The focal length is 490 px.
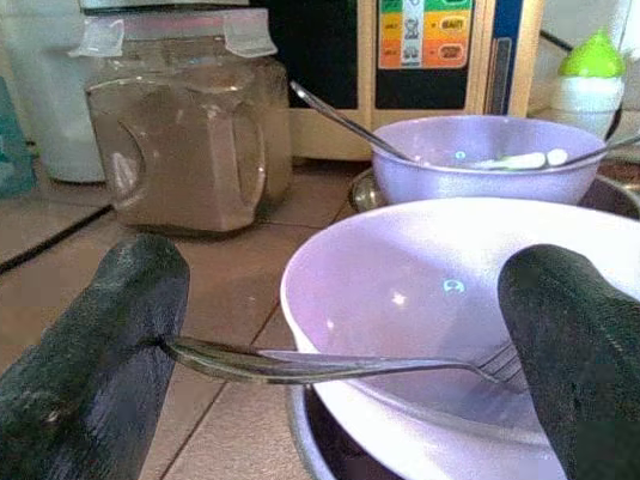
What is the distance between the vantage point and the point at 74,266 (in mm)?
317

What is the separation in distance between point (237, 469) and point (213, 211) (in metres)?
0.184

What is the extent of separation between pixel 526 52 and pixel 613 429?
35.7cm

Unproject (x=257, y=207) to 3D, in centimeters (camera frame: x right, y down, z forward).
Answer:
(-4.4, -2.2, 33.7)

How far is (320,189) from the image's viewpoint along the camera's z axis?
1.345 ft

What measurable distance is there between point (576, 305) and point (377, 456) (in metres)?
0.077

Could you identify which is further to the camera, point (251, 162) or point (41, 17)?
point (41, 17)

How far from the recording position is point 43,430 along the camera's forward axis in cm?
5.4

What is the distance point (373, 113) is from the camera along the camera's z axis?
402 mm

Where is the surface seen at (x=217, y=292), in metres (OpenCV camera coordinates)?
(-0.060, 0.031, 0.282)

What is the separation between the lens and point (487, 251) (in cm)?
21.3

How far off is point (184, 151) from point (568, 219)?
222 millimetres

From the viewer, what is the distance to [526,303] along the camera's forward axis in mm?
93

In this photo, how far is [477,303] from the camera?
20.9cm

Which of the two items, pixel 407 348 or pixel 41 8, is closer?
pixel 407 348

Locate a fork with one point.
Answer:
(321,363)

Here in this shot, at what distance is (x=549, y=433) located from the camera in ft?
0.274
